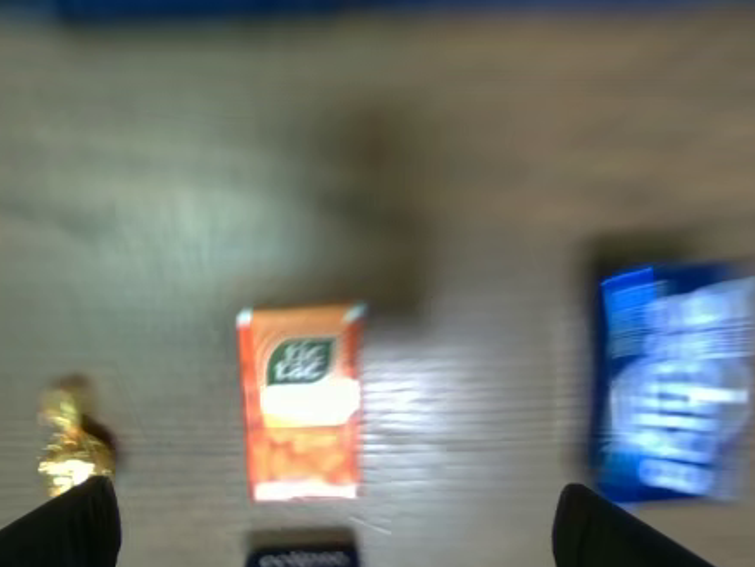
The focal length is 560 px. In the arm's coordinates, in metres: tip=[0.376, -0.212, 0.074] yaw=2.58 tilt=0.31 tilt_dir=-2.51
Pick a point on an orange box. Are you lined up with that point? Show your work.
Orange box: at (299, 400)
Where the gripper would land: (313, 395)
Offset right in the image: about -0.005 m
Offset up in the image: about -0.002 m
Image right, in the arm's axes = (cos(yaw), sin(yaw)) = (cos(2.58), sin(2.58)) = (-0.846, 0.533)
Image up, in the arm's axes = (-sin(yaw), cos(yaw)) = (-0.533, -0.846)
Move = offset right * image right + offset up * image up = -0.005 * (-0.846, 0.533) + (-0.002) * (-0.533, -0.846) = (0.005, -0.001) m
Target = tip + move = (0.376, -0.212) + (0.005, -0.001) = (0.381, -0.213) m
Length of the move = sqrt(0.005^2 + (-0.001)^2) = 0.005 m
Lined up (within 0.02 m)? 0.005 < 0.02, so yes
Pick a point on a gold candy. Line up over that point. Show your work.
Gold candy: at (68, 436)
Where the gripper would land: (313, 395)
Offset right in the image: about -0.079 m
Offset up in the image: about -0.019 m
Image right, in the arm's axes = (cos(yaw), sin(yaw)) = (cos(2.58), sin(2.58)) = (-0.846, 0.533)
Image up, in the arm's axes = (-sin(yaw), cos(yaw)) = (-0.533, -0.846)
Move = offset right * image right + offset up * image up = -0.079 * (-0.846, 0.533) + (-0.019) * (-0.533, -0.846) = (0.077, -0.026) m
Target = tip + move = (0.376, -0.212) + (0.077, -0.026) = (0.453, -0.238) m
Length of the move = sqrt(0.077^2 + (-0.026)^2) = 0.081 m
Lined up to begin with (within 0.02 m)? 0.081 >= 0.02, so no
